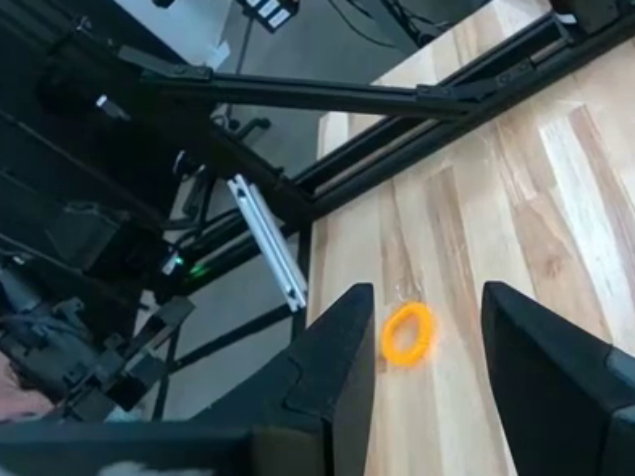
What is the forward (approach-axis) distance from the jaw tips to the orange keychain in metres? Leave out the unit.

0.288

